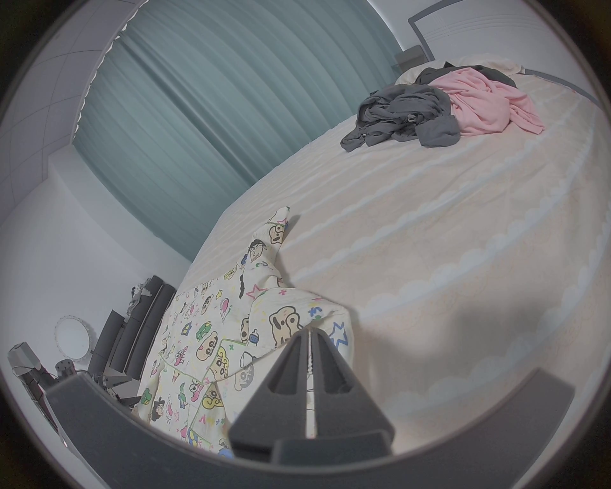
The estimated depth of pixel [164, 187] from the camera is 1387mm.
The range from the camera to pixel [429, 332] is 89mm.
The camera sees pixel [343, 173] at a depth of 335mm.
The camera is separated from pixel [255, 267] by 221mm.
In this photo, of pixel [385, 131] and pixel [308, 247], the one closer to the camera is pixel [308, 247].
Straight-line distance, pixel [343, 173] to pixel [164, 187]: 1977mm.
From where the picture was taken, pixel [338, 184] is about 316mm away.
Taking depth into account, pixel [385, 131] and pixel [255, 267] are 385mm apart.
